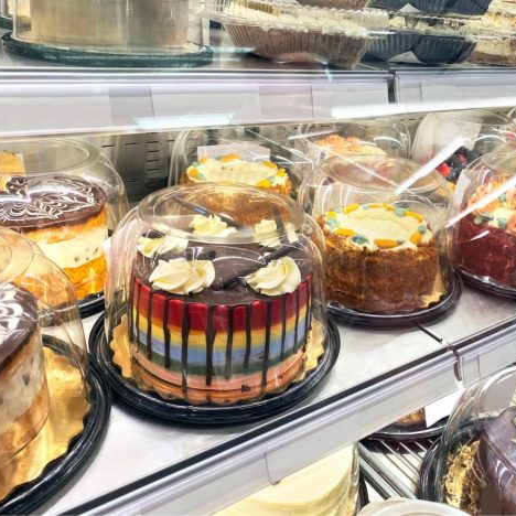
Compared to 5 in, is the cake with candy decoration @ (221, 310) wider?
=> yes
How long is the white frosting swirl @ (182, 276), measured along its longest visible side? In inches, please.
=> 2.9 in
Please tell me the depth of the white frosting swirl @ (182, 276) as seen from the camera. In inches, please.
=> 38.5 in
